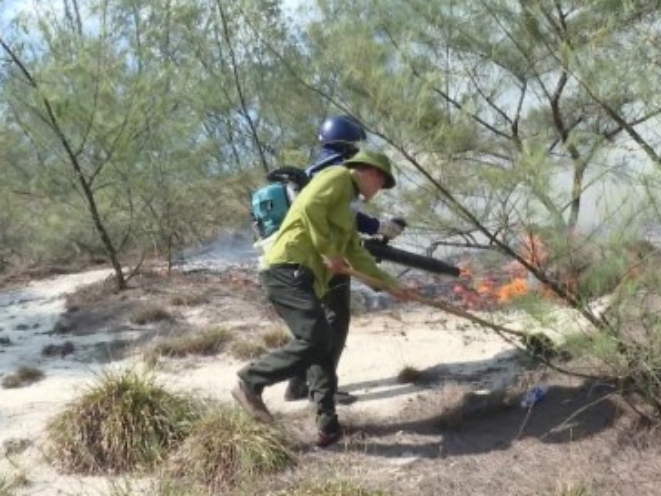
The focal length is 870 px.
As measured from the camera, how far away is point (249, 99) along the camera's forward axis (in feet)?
29.6

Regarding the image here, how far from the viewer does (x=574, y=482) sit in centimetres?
397

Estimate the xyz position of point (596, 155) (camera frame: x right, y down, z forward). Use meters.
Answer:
(1.31, -0.45, 4.19)

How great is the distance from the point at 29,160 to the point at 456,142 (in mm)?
7076

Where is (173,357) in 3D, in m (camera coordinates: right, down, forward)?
(-1.09, 0.76, 6.18)

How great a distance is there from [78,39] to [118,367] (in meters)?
4.03

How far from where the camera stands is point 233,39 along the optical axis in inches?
347

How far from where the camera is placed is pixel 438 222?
4.73 metres

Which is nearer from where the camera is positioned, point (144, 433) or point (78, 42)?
point (144, 433)

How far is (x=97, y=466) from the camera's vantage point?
433 centimetres

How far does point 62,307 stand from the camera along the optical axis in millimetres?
8364

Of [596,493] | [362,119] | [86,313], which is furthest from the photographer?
[86,313]

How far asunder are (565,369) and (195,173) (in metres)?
5.59

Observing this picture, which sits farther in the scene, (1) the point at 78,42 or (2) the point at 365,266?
(1) the point at 78,42

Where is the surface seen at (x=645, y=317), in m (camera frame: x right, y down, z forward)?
(1.53, 0.34, 4.16)

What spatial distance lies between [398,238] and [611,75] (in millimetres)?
1672

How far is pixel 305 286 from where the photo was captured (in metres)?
4.51

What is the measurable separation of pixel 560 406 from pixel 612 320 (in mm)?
792

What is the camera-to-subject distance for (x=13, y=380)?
233 inches

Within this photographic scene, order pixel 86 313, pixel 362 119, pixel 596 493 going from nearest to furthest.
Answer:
1. pixel 596 493
2. pixel 362 119
3. pixel 86 313

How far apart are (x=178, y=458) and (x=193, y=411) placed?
379 mm

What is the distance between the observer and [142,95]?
8.53 metres

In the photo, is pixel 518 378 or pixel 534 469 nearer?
pixel 534 469
